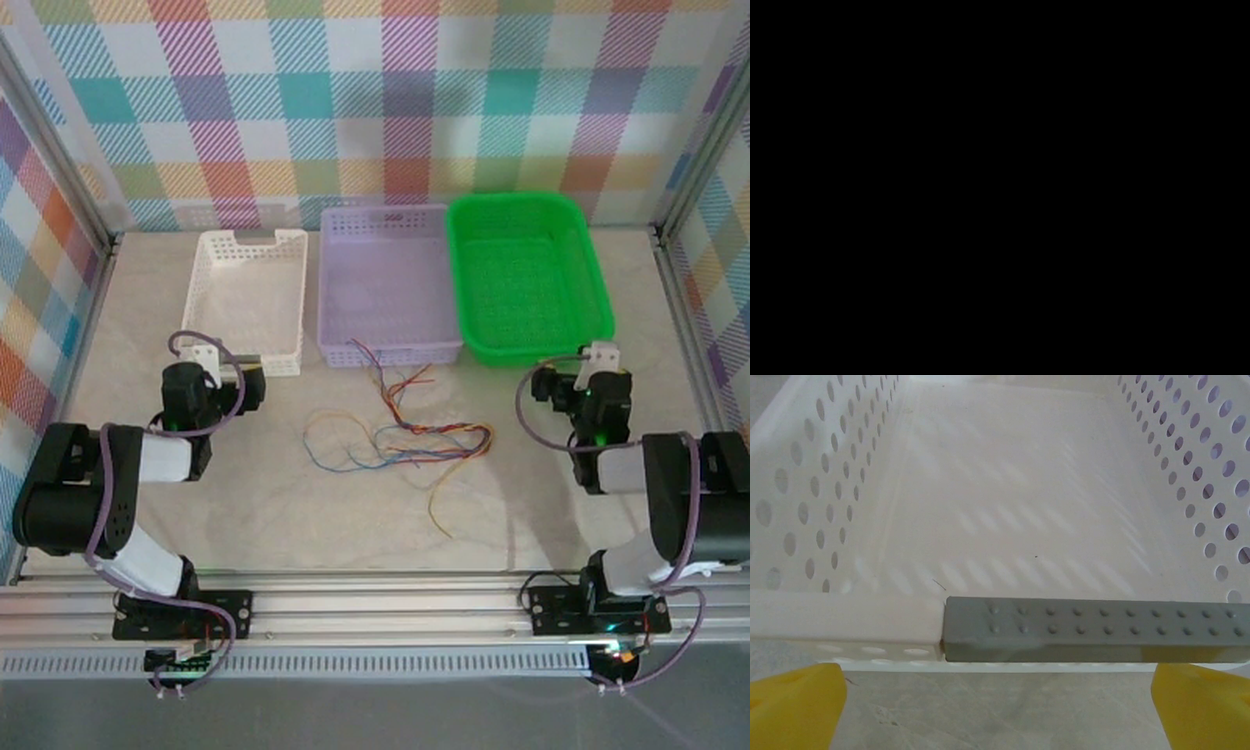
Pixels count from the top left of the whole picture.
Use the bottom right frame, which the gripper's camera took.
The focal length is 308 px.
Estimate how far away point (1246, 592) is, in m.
0.14
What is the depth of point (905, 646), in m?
0.07
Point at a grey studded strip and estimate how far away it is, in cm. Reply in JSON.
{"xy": [1094, 628], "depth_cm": 6.9}
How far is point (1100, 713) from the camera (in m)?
0.14
